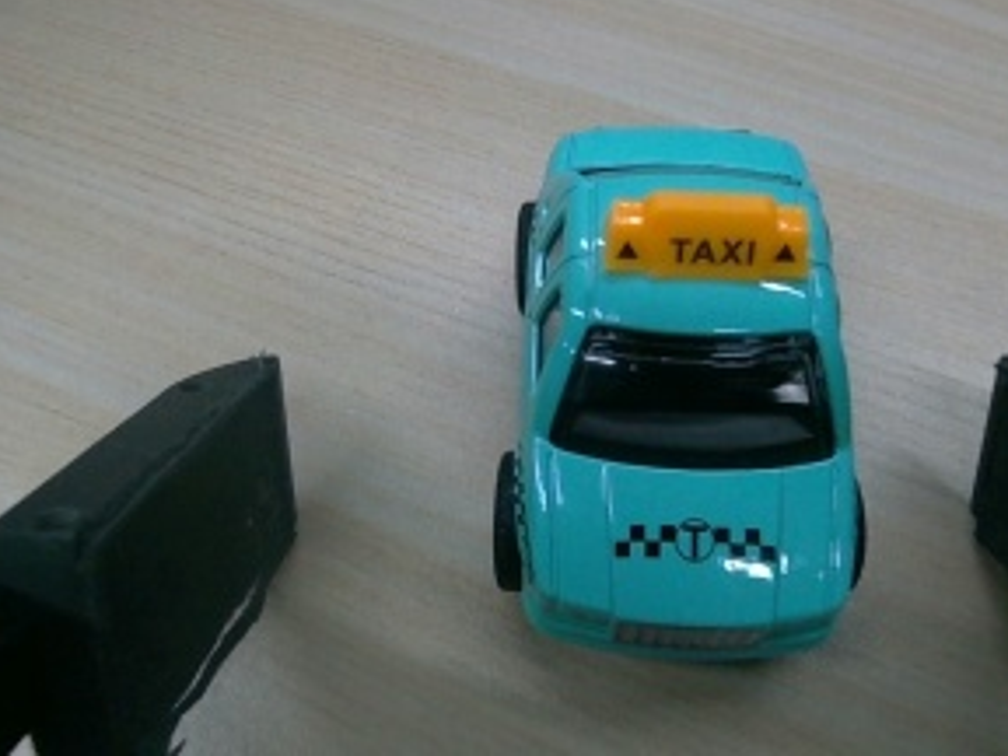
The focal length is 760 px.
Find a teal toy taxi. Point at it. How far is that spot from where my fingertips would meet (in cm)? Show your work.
Where the fingertips would meet: pixel (622, 379), depth ≈ 11.2 cm
Teal toy taxi: pixel (680, 537), depth ≈ 7.5 cm
Forward = object depth - fingertip depth = 7.5 - 11.2 = -3.7 cm
Right of the fingertips ≈ 0.3 cm
Down from the fingertips ≈ 1.3 cm
Straight-line distance = √(forward² + right² + down²) = √((-3.7)² + 0.3² + 1.3²) = 3.9 cm
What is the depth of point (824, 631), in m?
0.077
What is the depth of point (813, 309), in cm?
7.6
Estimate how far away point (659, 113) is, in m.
0.133
